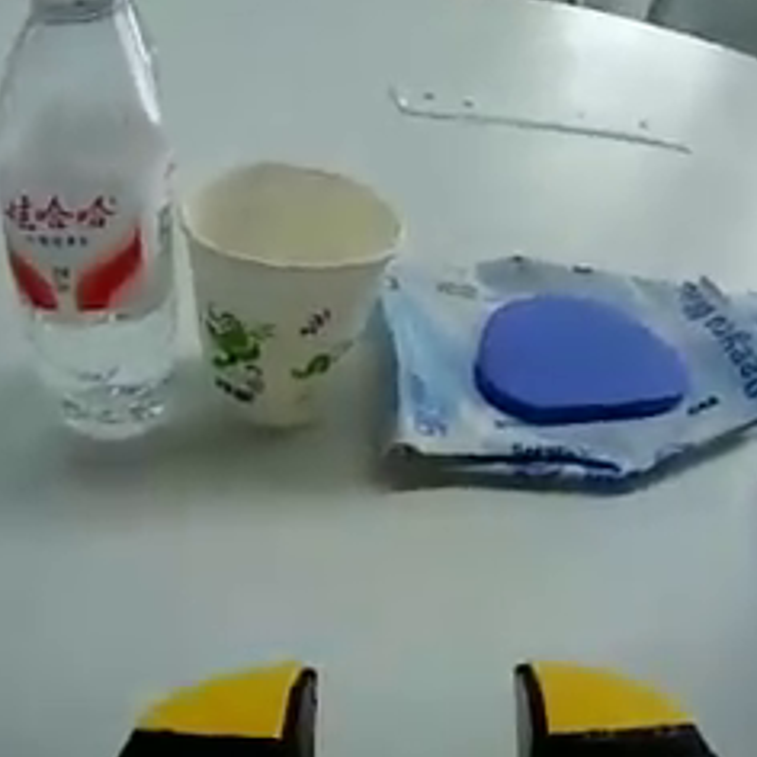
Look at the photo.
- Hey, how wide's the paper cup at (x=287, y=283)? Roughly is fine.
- 0.06 meters
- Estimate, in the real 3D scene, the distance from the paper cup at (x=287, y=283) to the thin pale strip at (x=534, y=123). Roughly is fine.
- 0.41 meters
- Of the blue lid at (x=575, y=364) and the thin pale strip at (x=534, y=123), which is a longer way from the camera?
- The thin pale strip
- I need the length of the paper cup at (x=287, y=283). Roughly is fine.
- 0.09 meters
